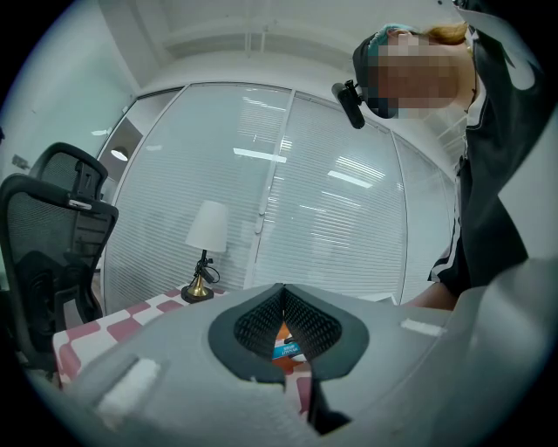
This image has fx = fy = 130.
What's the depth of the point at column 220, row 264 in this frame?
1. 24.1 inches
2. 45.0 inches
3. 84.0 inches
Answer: 1
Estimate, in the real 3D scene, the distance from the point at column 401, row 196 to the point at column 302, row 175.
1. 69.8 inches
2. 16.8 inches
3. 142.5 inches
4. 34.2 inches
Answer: 4
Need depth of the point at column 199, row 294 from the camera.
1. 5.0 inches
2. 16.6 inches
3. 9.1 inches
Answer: 2
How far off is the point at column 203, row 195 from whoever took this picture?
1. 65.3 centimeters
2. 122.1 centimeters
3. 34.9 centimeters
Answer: 1
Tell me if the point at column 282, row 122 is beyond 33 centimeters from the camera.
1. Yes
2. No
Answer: 1
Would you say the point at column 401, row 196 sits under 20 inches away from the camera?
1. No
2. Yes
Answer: 1
